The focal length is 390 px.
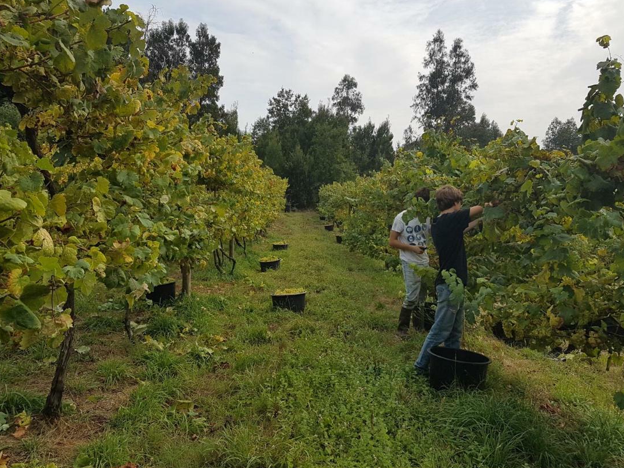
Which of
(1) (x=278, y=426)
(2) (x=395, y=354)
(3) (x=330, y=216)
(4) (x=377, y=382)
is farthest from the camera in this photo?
(3) (x=330, y=216)

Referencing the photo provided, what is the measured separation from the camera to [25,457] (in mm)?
2431

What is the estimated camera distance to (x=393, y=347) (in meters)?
4.35

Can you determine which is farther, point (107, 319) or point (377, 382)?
point (107, 319)

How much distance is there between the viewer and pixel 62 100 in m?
2.15

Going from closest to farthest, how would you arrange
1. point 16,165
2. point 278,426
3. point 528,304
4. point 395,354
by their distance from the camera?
point 16,165, point 528,304, point 278,426, point 395,354

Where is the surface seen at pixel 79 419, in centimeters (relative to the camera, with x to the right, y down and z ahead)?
(-168, 134, 286)

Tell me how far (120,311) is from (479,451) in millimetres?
4422

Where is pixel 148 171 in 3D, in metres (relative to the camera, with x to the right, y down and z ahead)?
(-1.25, -0.48, 3.05)

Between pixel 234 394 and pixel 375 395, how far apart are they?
1.18 meters

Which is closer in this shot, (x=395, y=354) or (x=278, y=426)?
(x=278, y=426)

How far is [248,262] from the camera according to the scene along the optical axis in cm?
884

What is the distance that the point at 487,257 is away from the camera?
11.4ft

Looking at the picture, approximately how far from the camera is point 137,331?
4344 mm

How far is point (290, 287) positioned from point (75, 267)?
5.56 meters

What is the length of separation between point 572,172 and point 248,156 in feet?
21.7

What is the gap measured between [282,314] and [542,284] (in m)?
3.63

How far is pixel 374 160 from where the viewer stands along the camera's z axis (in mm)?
38411

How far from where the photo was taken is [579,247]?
2.66 m

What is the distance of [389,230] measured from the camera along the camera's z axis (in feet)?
24.9

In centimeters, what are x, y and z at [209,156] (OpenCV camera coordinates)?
(-162, -124, 629)

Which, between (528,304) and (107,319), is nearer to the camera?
(528,304)

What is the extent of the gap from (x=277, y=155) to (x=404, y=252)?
25.5 meters
